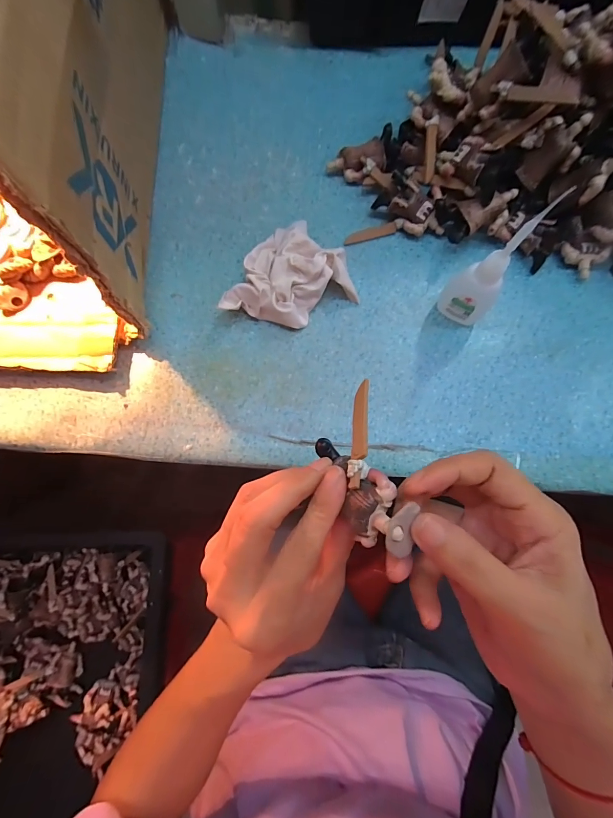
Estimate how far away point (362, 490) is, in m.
0.16
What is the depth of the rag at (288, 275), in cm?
27.1
